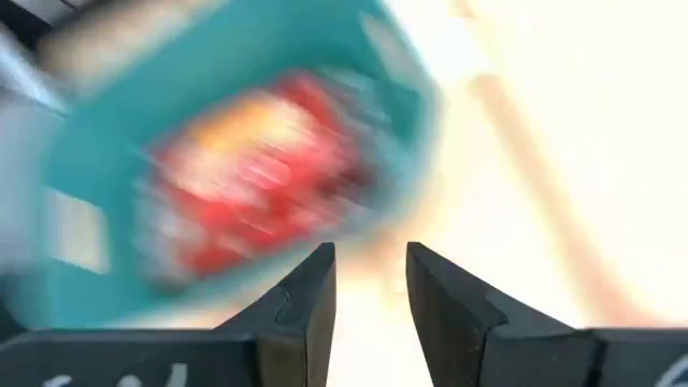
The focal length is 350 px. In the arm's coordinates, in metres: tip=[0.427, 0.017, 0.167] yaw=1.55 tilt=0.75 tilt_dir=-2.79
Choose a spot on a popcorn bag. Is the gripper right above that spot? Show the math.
Popcorn bag: pixel (242, 152)
Spot straight below the gripper: (431, 289)
Error right in the picture ~ -0.144 m
Error up in the picture ~ 0.113 m
Picture right, in the arm's axes = (cos(yaw), sin(yaw)) = (cos(1.55), sin(1.55)) = (0.021, 1.000)
Picture up, in the arm's axes = (-sin(yaw), cos(yaw)) = (-1.000, 0.021)
Move = error right * picture right + error up * picture up = -0.144 * (0.021, 1.000) + 0.113 * (-1.000, 0.021) = (-0.116, -0.142) m
Target = tip + move = (0.427, 0.017) + (-0.116, -0.142) = (0.311, -0.125) m
Length of the move = sqrt((-0.116)**2 + (-0.142)**2) = 0.183 m
Lined up (within 0.02 m)? 0.183 >= 0.02, so no
